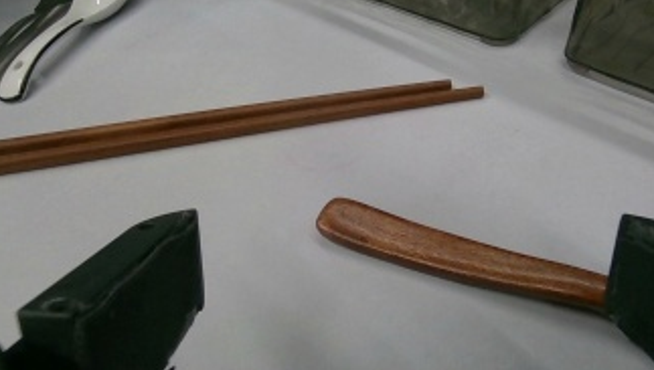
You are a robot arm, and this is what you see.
1. What's the depth of the wooden spoon at (456, 251) in this frame?
0.132 m
2. Give me the difference in range between the point at (331, 185) and the point at (258, 312), the first being farther.
0.030 m
3. How far back from the lens is the point at (9, 63)?
0.274 m
